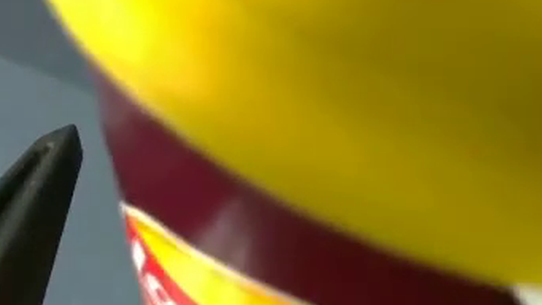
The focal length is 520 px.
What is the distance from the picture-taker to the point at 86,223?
0.225 meters

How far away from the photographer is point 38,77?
271 millimetres

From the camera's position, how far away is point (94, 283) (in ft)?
0.685

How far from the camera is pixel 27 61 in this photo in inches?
10.92
